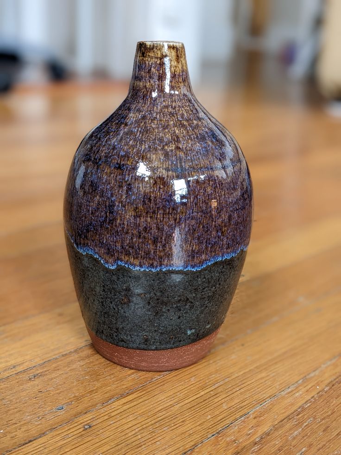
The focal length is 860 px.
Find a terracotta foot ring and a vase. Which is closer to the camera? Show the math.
Terracotta foot ring: at (154, 356), depth ≈ 46.8 cm
Vase: at (156, 220), depth ≈ 42.5 cm
Depths: 42.5 < 46.8
Closer: vase
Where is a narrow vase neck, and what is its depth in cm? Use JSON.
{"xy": [160, 69], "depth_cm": 43.9}
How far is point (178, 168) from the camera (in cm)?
42.5
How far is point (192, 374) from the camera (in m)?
0.480
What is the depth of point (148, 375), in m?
0.476
